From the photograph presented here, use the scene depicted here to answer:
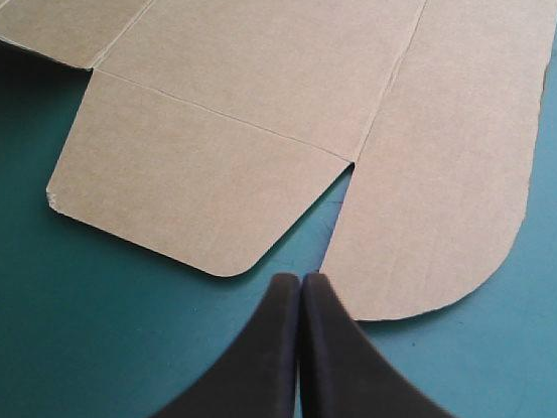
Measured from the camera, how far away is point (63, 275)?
26.3 cm

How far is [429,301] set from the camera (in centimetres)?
25.7

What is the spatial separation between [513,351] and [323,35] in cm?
23.2

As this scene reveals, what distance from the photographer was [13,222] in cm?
27.6

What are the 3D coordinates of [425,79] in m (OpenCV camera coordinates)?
(0.099, -0.088, 0.330)

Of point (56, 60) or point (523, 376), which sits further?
point (56, 60)

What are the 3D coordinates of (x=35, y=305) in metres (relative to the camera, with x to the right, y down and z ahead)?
(-0.120, 0.047, 0.255)

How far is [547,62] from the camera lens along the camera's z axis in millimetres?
340

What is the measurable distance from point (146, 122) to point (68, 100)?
5.3 cm

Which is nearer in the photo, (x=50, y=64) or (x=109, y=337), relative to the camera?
(x=109, y=337)

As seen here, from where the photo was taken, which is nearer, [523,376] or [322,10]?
[523,376]

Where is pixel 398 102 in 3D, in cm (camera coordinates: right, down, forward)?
(7.8, -7.0, 31.9)

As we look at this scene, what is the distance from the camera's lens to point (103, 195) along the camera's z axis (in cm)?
28.2

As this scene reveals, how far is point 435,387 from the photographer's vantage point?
0.24 meters

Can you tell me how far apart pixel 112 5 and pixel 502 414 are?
34.8 centimetres

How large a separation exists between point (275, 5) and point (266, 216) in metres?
0.17

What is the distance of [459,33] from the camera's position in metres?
0.35

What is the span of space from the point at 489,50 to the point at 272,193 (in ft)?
0.63

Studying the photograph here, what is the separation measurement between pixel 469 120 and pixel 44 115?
266 mm

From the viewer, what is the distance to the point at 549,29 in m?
0.35

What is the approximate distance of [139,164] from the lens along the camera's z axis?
292 mm
